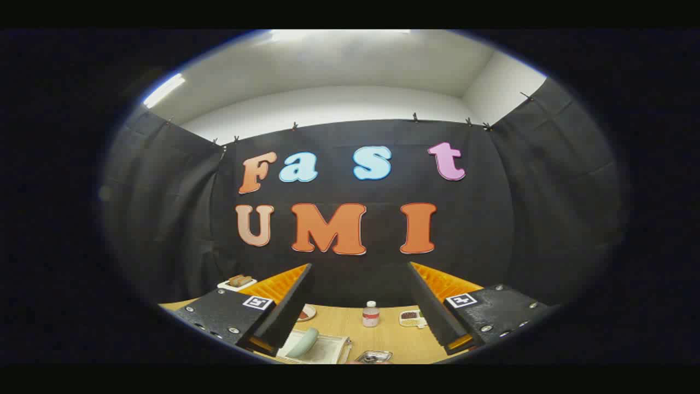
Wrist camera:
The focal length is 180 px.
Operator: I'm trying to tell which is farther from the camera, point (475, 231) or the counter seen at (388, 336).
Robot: Point (475, 231)
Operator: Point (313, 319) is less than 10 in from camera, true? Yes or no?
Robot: No
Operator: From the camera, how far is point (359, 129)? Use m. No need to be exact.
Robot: ~0.94 m
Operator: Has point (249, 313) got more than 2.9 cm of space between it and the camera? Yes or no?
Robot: Yes
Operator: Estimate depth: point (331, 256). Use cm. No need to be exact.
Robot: ~85 cm
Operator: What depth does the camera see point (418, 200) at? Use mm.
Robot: ~838 mm
